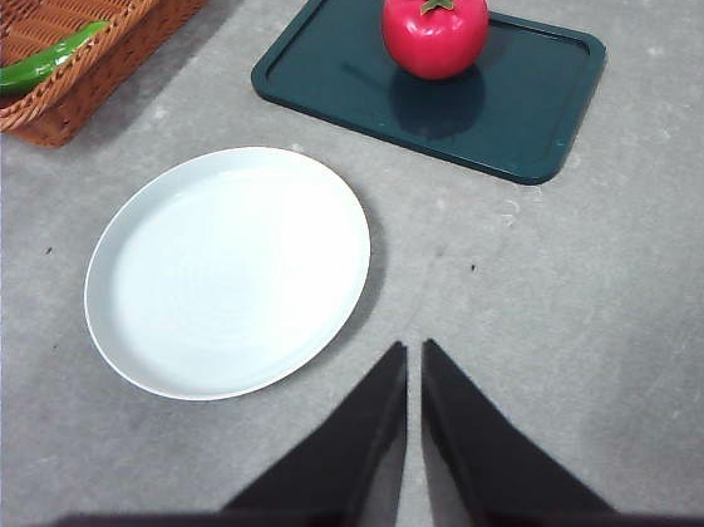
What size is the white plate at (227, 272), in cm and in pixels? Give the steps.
Actual size: about 18.3 cm
Opposite edges: (93, 339), (360, 206)
Size in pixels = sqrt((360 - 93)^2 + (339 - 206)^2) = 298 px
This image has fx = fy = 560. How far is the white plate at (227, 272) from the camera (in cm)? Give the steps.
Distance from the camera = focal length * actual size / size in pixels = 560 * 18.3 / 298 = 34.4 cm
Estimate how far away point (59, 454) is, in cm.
32.7
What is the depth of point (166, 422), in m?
0.33
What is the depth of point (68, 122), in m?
0.44
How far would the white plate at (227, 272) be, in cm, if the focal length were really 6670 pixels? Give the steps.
Distance from the camera = focal length * actual size / size in pixels = 6670 * 18.3 / 298 = 409.6 cm
